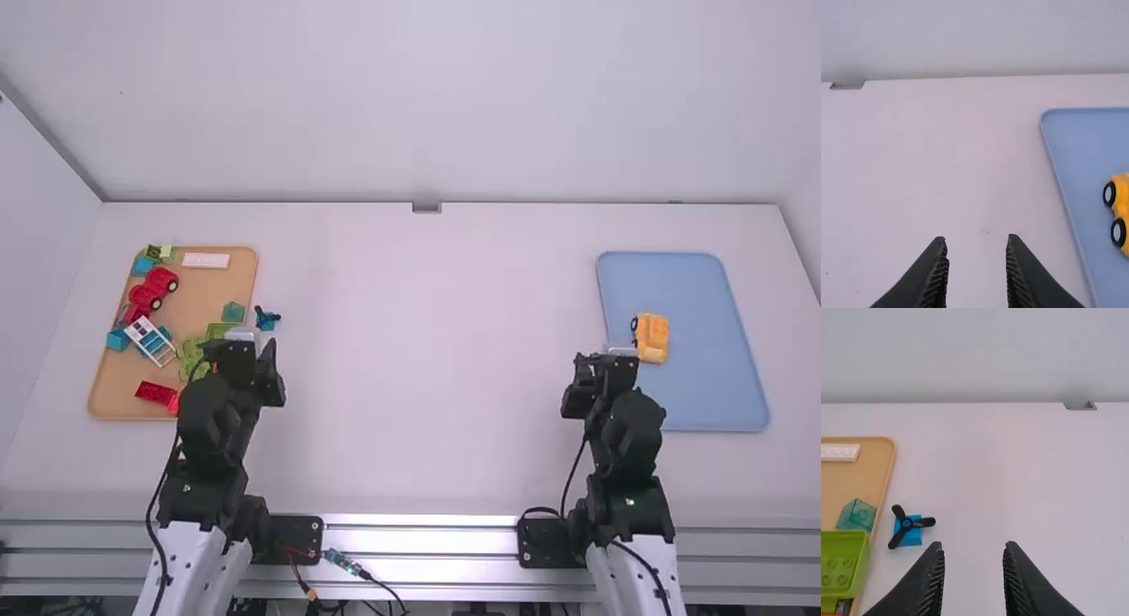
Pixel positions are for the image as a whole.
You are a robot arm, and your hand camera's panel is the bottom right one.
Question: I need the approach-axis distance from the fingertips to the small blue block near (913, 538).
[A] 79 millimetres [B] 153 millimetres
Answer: [B] 153 millimetres

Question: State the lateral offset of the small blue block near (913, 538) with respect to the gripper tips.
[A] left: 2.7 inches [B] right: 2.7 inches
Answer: [A] left: 2.7 inches

